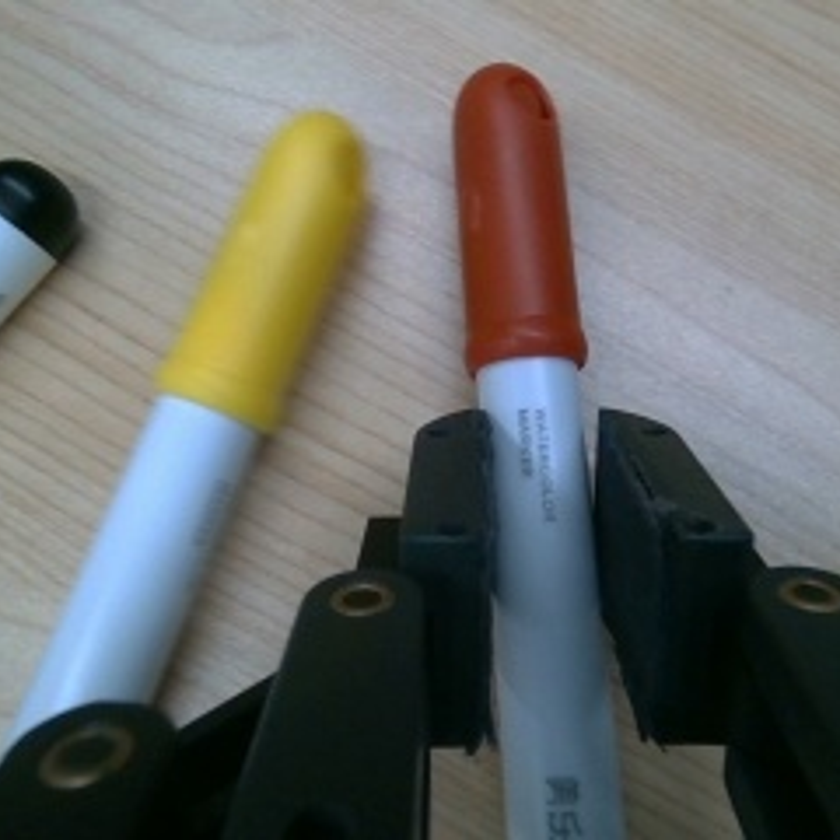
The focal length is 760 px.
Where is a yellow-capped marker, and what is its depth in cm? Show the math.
Location: (225, 376)
Endpoints: (148, 417), (251, 460)
Size in pixels = √((251 − 148)² + (460 − 417)²) = 112 px
Physical size ≈ 1.5 cm
Distance = focal length × physical size ÷ size in pixels = 760 × 1.5 ÷ 112 = 10.2 cm
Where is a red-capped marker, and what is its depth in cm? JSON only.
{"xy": [523, 334], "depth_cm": 8.7}
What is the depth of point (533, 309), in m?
0.087
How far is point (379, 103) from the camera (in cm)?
12.6
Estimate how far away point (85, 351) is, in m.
0.115
